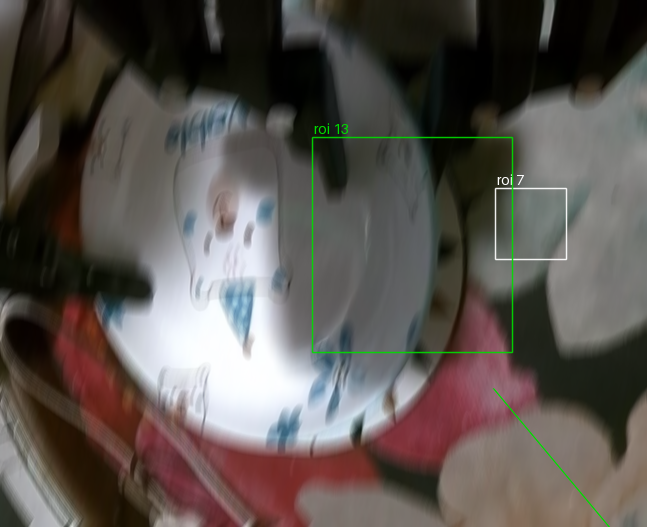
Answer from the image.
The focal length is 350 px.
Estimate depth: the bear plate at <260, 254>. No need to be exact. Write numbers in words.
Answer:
fifteen centimetres
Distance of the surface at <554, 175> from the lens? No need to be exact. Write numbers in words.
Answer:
thirteen centimetres
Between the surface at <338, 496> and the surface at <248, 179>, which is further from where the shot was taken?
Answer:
the surface at <338, 496>
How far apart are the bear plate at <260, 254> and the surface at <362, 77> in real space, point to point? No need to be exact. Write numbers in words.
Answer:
nine centimetres
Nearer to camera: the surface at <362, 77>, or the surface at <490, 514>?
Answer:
the surface at <362, 77>
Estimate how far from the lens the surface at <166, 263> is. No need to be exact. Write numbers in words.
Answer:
eighteen centimetres
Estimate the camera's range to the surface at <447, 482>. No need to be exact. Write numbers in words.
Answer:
seventeen centimetres
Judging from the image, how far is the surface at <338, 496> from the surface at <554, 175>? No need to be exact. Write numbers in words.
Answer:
twenty-three centimetres
